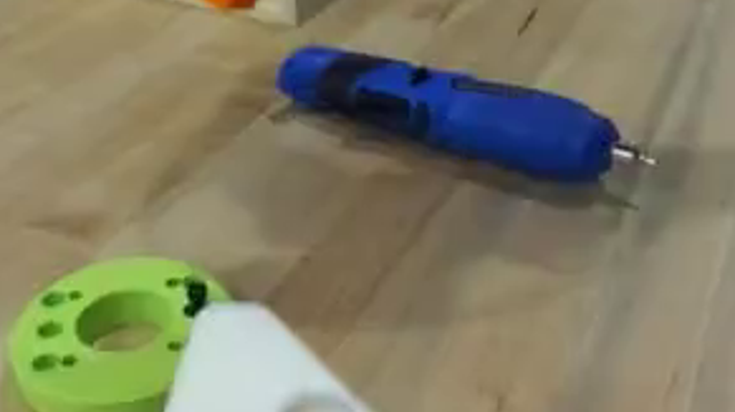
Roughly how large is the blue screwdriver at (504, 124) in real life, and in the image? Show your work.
Actual size ≈ 22.4 cm
Endpoints: (282, 69), (652, 162)
Size in the image = √((652 - 282)² + (162 - 69)²) = 382 px
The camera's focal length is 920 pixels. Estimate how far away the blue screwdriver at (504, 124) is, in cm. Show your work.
Distance = focal length × actual size / size in the image = 920 × 22.4 / 382 = 53.9 cm
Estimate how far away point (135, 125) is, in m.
0.55
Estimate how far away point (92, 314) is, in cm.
38.6
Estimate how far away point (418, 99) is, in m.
0.52
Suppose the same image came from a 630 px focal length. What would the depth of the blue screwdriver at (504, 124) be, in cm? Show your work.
Distance = focal length × actual size / size in the image = 630 × 22.4 / 382 = 36.9 cm
